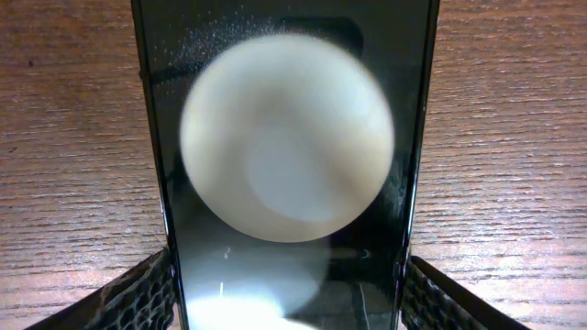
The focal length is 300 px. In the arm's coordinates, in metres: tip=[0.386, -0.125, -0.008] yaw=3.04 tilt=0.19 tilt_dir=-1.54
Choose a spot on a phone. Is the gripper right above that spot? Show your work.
Phone: at (328, 279)
Going straight down, the gripper lands at: (290, 271)
Error right in the picture ≈ 0.012 m
Error up in the picture ≈ -0.001 m
Picture right, in the arm's axes = (cos(yaw), sin(yaw)) = (cos(3.04), sin(3.04)) = (-0.995, 0.101)
Picture up, in the arm's axes = (-sin(yaw), cos(yaw)) = (-0.101, -0.995)
Move = error right × picture right + error up × picture up = 0.012 × (-0.995, 0.101) + (-0.001) × (-0.101, -0.995) = (-0.012, 0.002) m
Target = tip + move = (0.386, -0.125) + (-0.012, 0.002) = (0.374, -0.123) m
Distance to move = √((-0.012)² + 0.002²) = 0.012 m
Lined up (within 0.02 m)? 0.012 < 0.02, so yes
